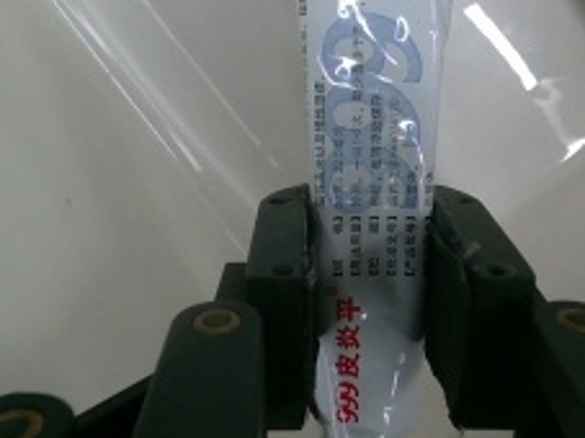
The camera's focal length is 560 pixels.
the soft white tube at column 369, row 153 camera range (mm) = 87
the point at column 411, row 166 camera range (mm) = 87
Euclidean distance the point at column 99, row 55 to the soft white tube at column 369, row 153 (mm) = 129
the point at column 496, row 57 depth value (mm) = 169
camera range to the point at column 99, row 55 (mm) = 184
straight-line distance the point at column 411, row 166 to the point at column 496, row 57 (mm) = 102
